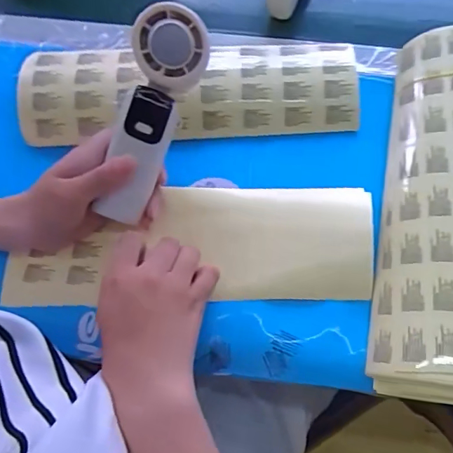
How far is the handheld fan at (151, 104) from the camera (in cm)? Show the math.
Opposite edges: (179, 3), (130, 225)
Real span ≈ 18.1 cm
Apparent span = √((179 - 130)² + (225 - 3)²) = 227 px
Focal length ≈ 450 px
Distance = focal length · real span / apparent span = 450 · 18.1 / 227 = 35.9 cm
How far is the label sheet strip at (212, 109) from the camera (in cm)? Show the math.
Opposite edges: (17, 101), (359, 90)
Real span ≈ 31.9 cm
Apparent span = √((359 - 17)² + (101 - 90)²) = 342 px
Distance = focal length · real span / apparent span = 450 · 31.9 / 342 = 42.0 cm
